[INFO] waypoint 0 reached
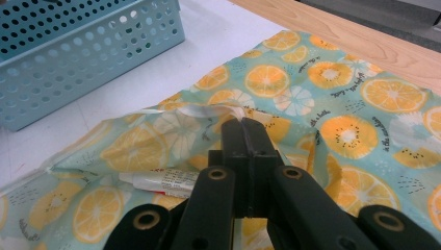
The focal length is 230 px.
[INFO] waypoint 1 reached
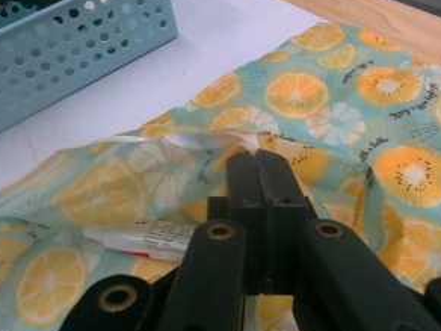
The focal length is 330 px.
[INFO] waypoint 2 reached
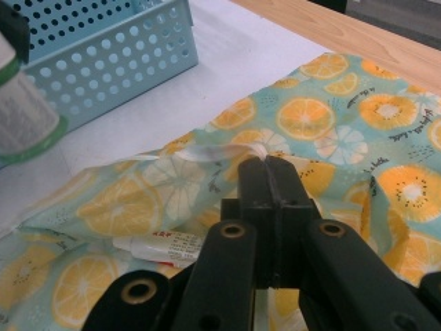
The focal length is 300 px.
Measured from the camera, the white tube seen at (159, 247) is 20.2 cm away.
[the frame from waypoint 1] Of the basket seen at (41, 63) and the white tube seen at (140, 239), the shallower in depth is the white tube.
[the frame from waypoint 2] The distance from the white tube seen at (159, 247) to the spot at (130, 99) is 19.7 cm.
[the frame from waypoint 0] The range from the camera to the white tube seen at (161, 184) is 19.3 cm.
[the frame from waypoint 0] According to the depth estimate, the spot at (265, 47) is 29.6 cm from the camera.
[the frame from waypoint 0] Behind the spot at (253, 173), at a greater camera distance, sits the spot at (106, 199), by 13.3 cm.
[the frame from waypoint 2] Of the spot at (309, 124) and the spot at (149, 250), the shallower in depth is the spot at (149, 250).
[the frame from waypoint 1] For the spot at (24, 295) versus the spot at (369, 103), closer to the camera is the spot at (24, 295).
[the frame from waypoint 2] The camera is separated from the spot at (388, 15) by 143.4 cm.
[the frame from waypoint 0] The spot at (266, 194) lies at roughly 8.0 cm from the camera.
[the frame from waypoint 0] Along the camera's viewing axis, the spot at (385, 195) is 17.7 cm out.
